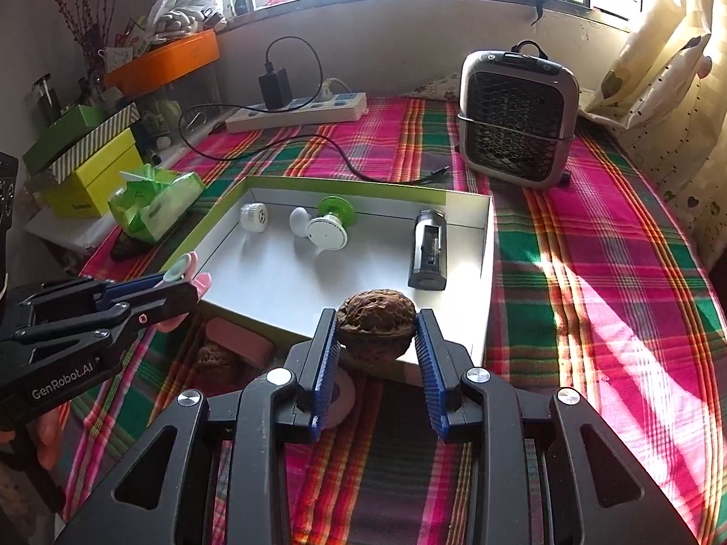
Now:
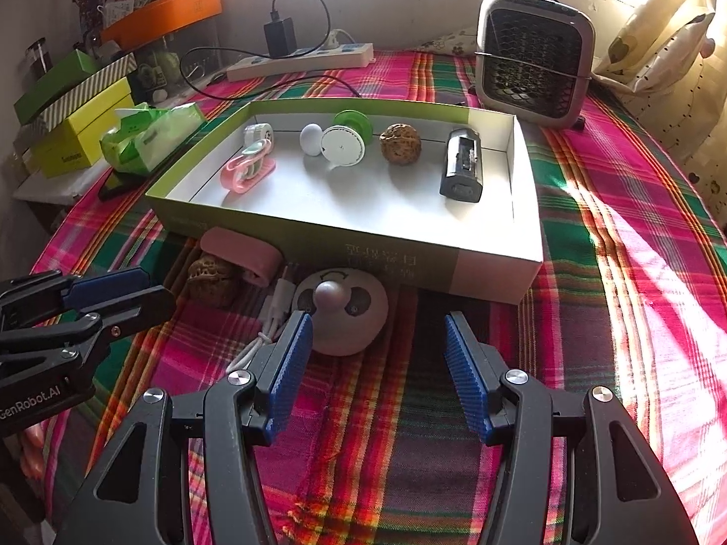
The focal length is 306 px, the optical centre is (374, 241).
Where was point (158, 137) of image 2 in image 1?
[162, 209]
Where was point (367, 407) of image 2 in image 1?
[338, 468]
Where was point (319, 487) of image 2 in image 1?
[302, 522]
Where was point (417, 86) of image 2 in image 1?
[405, 146]
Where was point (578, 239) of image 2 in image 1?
[540, 320]
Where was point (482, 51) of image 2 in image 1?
[464, 116]
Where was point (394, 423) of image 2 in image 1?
[358, 481]
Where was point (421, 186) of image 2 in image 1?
[396, 272]
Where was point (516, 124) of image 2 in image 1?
[491, 204]
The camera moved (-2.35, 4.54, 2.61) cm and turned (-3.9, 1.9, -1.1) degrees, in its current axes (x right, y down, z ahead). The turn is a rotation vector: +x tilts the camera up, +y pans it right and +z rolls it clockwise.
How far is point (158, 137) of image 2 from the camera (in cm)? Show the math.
In image 1: (162, 209)
Lens distortion: too large to triangulate
Depth: about 22.8 cm
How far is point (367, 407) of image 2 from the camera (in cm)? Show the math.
In image 1: (338, 468)
Lens distortion: too large to triangulate
Depth: about 11.4 cm
